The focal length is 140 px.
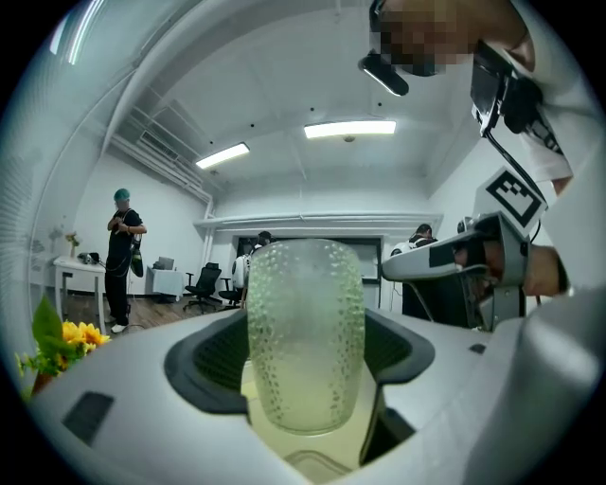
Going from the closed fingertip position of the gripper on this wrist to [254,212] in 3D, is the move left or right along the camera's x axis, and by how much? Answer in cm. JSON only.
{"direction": "left", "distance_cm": 112.0}

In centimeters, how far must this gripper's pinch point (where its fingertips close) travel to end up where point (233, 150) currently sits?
244.5

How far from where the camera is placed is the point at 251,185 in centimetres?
322.4

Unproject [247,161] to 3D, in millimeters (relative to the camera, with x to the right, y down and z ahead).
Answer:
(-1179, -1624, 2627)

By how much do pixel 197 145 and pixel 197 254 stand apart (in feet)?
8.028

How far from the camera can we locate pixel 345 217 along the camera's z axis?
226.9 cm

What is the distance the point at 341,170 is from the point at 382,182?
0.873m

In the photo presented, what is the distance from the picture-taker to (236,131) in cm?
200.9

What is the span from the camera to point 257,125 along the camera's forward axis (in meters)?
1.943

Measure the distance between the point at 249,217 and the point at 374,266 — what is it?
8.677 ft

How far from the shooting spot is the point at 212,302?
2698 millimetres

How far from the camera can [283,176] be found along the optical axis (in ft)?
10.092

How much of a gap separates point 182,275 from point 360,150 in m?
4.119

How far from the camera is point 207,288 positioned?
2420 mm

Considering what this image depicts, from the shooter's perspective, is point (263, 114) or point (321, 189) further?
point (321, 189)

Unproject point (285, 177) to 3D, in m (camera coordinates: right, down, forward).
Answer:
(-0.432, -1.408, 3.060)

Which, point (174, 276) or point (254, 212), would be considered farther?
point (254, 212)

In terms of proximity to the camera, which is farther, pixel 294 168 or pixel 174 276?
pixel 294 168

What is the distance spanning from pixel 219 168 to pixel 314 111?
232.6 cm

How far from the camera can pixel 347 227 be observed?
264.0 centimetres

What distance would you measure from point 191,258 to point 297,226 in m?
2.610

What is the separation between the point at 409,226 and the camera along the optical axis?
7.709 ft

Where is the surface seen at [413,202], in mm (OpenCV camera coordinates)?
(2125, -736, 2354)

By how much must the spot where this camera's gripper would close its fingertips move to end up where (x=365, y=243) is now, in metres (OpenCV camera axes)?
(1.214, 0.030, 2.651)

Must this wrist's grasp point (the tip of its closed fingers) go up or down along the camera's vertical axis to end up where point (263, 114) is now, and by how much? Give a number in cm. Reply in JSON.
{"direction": "up", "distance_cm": 200.9}
